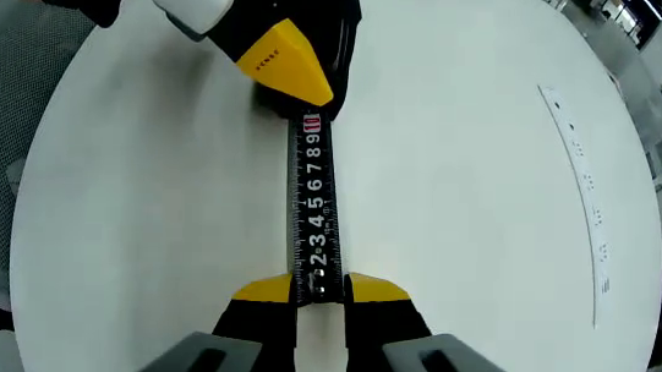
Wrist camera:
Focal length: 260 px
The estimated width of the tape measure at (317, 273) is 2.3 cm.
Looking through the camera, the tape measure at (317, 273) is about 11.0 cm away.
